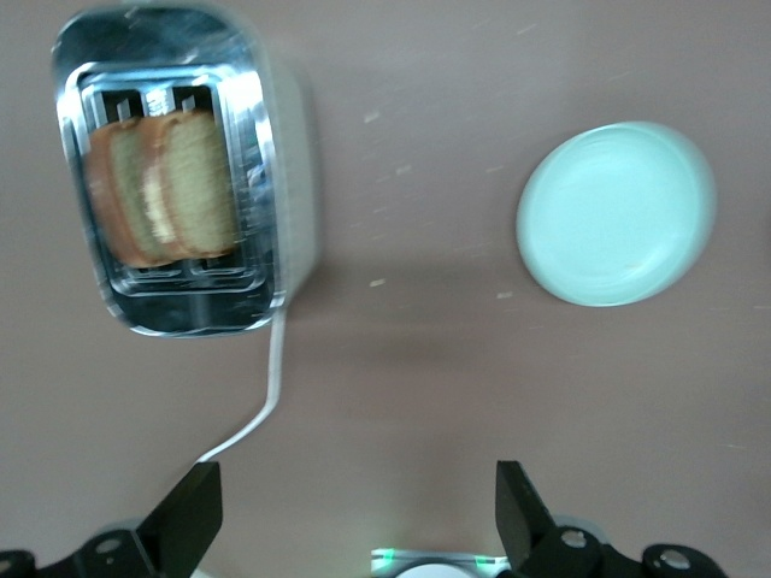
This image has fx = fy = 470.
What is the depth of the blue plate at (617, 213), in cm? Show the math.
Physical span ≈ 22.7 cm
Edges: (519, 239), (714, 190)
Apparent span = √((714 - 519)² + (239 - 190)²) = 201 px
Distance from the camera = focal length · physical span / apparent span = 470 · 22.7 / 201 = 53.1 cm
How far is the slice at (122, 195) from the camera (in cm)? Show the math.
Physical span ≈ 9.8 cm
Edges: (106, 126), (140, 267)
Apparent span = √((140 - 106)² + (267 - 126)²) = 145 px
Distance from the camera = focal length · physical span / apparent span = 470 · 9.8 / 145 = 31.8 cm
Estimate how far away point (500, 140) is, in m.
0.508
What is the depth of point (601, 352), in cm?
57.6
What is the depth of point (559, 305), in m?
0.560
